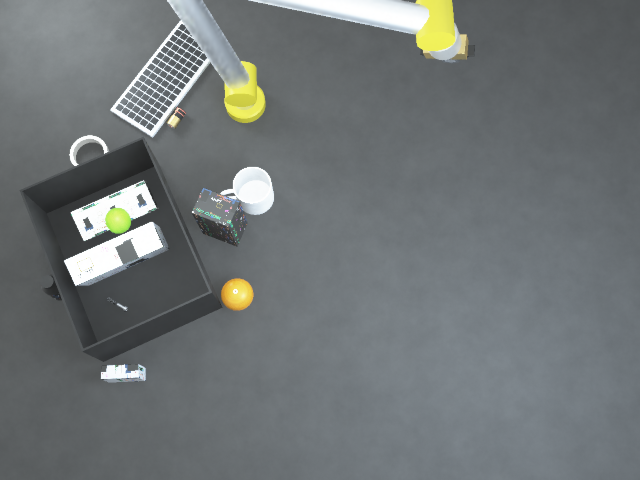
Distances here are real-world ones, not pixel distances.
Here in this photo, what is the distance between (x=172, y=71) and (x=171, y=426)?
2.876ft

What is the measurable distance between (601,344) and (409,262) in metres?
0.477

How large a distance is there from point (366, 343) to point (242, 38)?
846 millimetres

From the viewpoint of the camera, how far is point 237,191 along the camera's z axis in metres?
2.035

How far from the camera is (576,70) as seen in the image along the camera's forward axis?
6.992 feet

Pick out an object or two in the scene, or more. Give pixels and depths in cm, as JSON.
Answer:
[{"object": "box", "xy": [123, 373], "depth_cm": 187.7}]

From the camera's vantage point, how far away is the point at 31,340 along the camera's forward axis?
197.4cm

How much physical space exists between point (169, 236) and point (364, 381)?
1.899ft

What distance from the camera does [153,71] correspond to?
2.135 meters

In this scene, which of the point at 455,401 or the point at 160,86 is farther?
the point at 160,86

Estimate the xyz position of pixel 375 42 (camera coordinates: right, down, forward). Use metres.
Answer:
(0.142, -0.505, 2.164)

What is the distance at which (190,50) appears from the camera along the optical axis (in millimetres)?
2149

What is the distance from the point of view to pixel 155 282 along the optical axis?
200.2 cm

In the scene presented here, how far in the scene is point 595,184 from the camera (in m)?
2.049

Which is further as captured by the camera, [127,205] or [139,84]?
[139,84]

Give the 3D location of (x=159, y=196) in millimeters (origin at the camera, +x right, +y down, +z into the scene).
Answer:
(-391, -106, 2060)

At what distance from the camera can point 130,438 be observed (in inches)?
75.15
